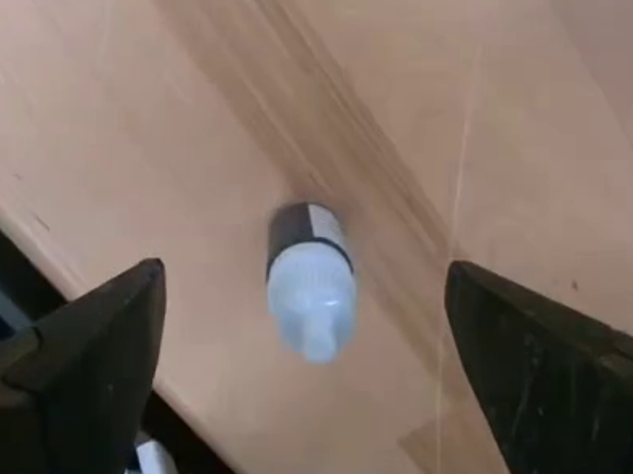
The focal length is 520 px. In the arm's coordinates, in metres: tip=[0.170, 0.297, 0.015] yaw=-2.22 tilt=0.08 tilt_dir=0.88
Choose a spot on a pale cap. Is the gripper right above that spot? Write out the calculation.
Pale cap: pixel (310, 277)
Going straight down, the gripper lands at: (315, 281)
Error right in the image ≈ -0.002 m
Error up in the image ≈ 0.009 m
Image right, in the arm's axes = (cos(yaw), sin(yaw)) = (cos(-2.22), sin(-2.22)) = (-0.605, -0.797)
Image up, in the arm's axes = (-sin(yaw), cos(yaw)) = (0.797, -0.605)
Move = error right * image right + error up * image up = -0.002 * (-0.605, -0.797) + 0.009 * (0.797, -0.605) = (0.008, -0.004) m
Target = tip + move = (0.170, 0.297) + (0.008, -0.004) = (0.178, 0.293) m
Length of the move = sqrt(0.008^2 + (-0.004)^2) = 0.009 m
Lined up (within 0.02 m)? 0.009 < 0.02, so yes
